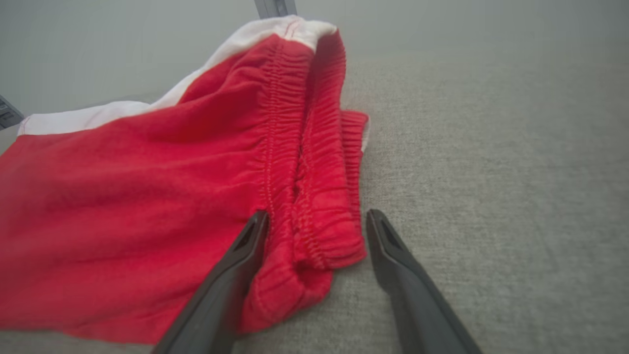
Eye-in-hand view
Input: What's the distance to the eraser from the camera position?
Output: Not visible.
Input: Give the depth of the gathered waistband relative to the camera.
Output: 11 cm.
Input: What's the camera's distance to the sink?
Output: Not in this picture.
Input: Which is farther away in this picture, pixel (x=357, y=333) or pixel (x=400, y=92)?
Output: Pixel (x=400, y=92).
